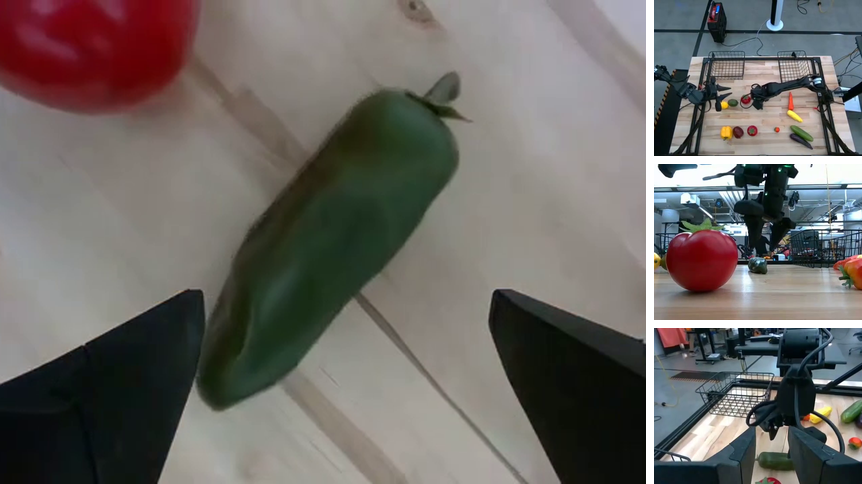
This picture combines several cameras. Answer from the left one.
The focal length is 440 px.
Question: Tell me the sideways distance I'd have to cover to line up with the small dark green pepper seen at [326, 242]. In m, please. Tell me briefly.
Answer: Roughly 0.008 m left.

Question: How much does the wrist need to advance for the fingertips to be even with the small dark green pepper seen at [326, 242]? In m, please. Answer in a sentence.
Answer: I'd say 0.021 m.

